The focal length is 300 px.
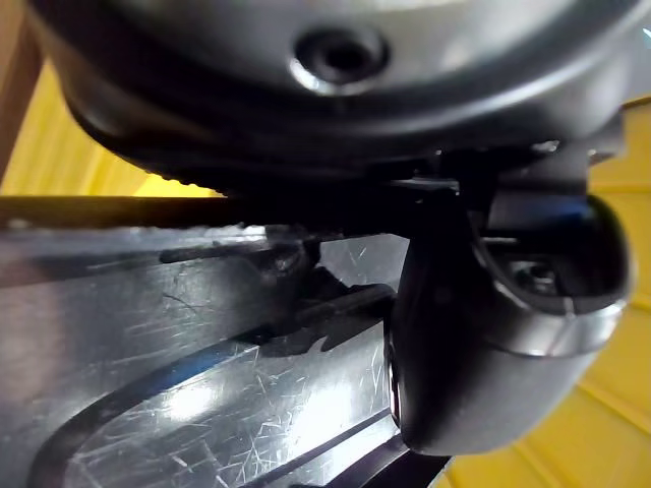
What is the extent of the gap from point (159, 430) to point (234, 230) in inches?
2.10

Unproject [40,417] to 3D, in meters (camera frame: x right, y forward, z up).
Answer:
(-0.060, 0.060, -0.032)

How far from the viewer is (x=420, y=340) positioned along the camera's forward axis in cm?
7.0

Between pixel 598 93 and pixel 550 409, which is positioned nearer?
pixel 598 93

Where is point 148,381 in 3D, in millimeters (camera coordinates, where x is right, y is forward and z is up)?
(-44, 70, -28)

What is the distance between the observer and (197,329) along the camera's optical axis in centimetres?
7.3

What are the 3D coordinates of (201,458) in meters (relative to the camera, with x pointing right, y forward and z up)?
(-0.038, 0.085, -0.056)

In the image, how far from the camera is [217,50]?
42mm

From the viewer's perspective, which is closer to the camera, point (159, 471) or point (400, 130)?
point (400, 130)

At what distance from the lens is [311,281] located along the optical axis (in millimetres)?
86

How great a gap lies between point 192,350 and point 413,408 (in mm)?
58

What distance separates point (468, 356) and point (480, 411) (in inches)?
0.68

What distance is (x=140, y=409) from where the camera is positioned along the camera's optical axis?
7.1cm

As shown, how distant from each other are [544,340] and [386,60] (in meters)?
0.051

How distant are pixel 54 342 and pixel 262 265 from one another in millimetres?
43

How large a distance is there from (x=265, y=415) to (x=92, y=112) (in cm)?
8.7

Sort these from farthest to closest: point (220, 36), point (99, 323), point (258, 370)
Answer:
point (258, 370)
point (99, 323)
point (220, 36)

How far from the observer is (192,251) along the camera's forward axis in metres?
0.066

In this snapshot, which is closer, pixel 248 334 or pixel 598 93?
pixel 598 93

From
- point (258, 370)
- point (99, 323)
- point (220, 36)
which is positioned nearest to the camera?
point (220, 36)

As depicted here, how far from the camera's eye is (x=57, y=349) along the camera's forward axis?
0.194 feet

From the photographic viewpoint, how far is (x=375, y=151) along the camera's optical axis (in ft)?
0.168

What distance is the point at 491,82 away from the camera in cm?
4.4
